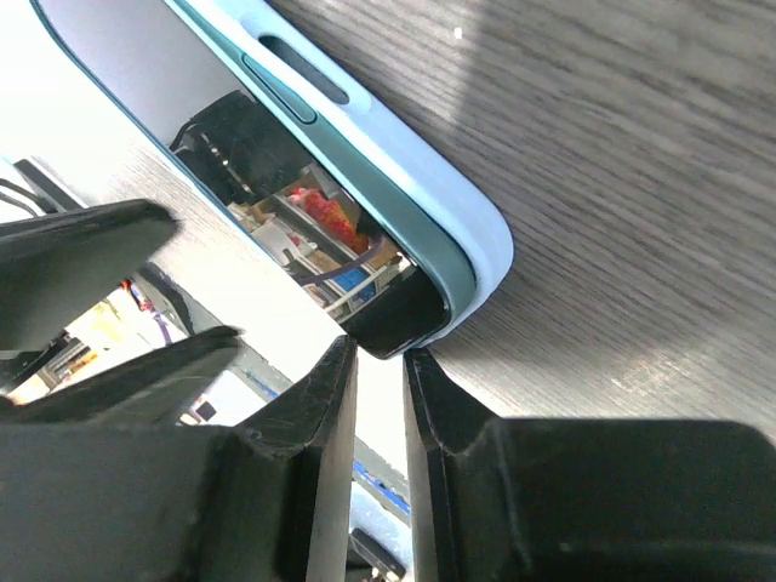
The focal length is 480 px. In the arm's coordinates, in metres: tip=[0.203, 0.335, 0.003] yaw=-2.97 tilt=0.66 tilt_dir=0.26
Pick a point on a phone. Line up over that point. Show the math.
Phone: pixel (264, 106)
Going straight down, the gripper lands at: (385, 342)
Gap right in the picture ≈ -0.025 m
Gap up in the picture ≈ 0.076 m
Picture right, in the arm's axes = (cos(yaw), sin(yaw)) = (cos(-2.97), sin(-2.97)) = (-0.985, -0.171)
Picture up, in the arm's axes = (-sin(yaw), cos(yaw)) = (0.171, -0.985)
Move = gap right × picture right + gap up × picture up = -0.025 × (-0.985, -0.171) + 0.076 × (0.171, -0.985) = (0.038, -0.071) m
New position = tip + move = (0.203, 0.335) + (0.038, -0.071) = (0.241, 0.264) m
Distance to move = √(0.038² + (-0.071)²) = 0.081 m
Lined up already (within 0.02 m)? 0.081 ≥ 0.02, so no
